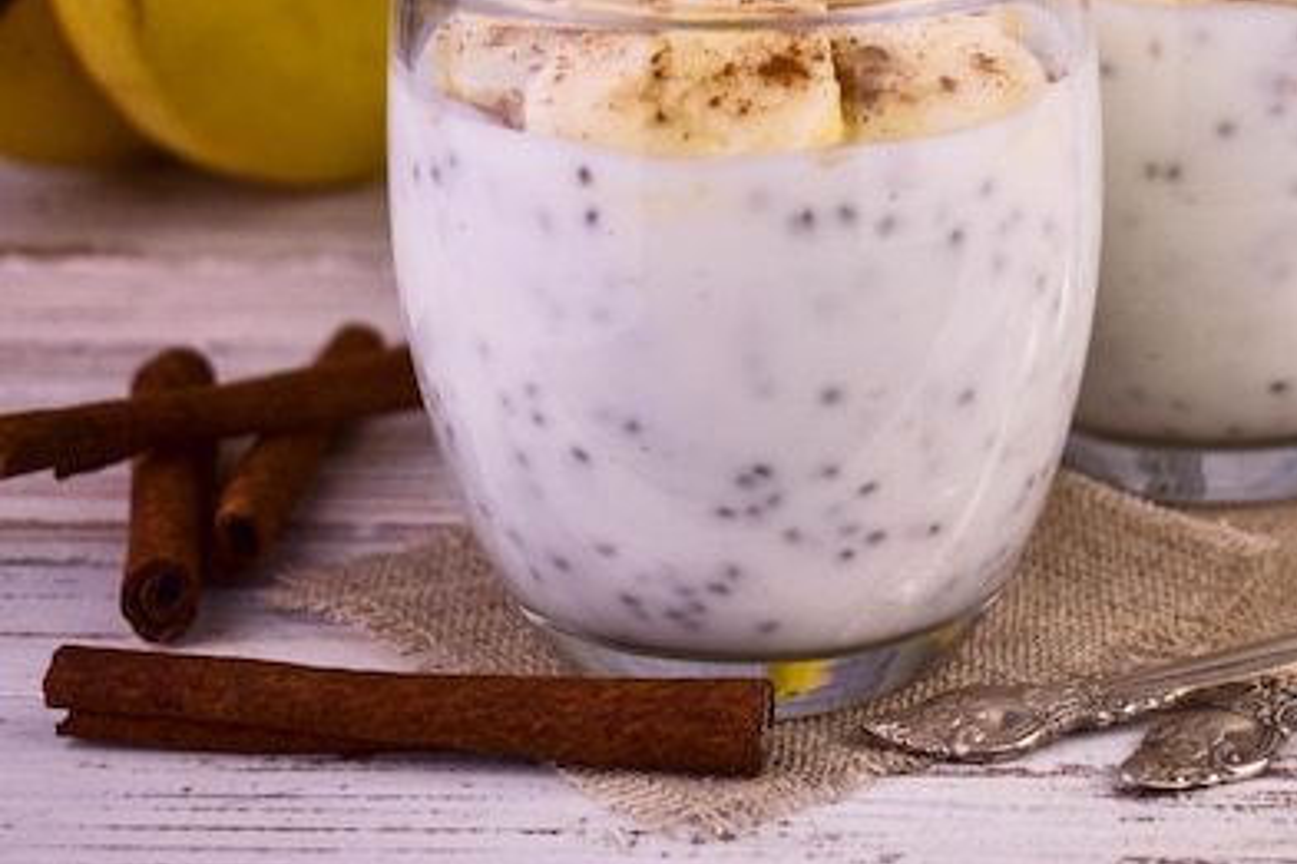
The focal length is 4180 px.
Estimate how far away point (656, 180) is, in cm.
46.6
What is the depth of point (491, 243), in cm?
47.9
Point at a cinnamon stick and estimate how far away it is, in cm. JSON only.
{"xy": [408, 713], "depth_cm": 48.6}
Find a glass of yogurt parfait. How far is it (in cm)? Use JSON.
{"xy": [749, 256], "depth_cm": 46.7}
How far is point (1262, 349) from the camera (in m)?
0.551
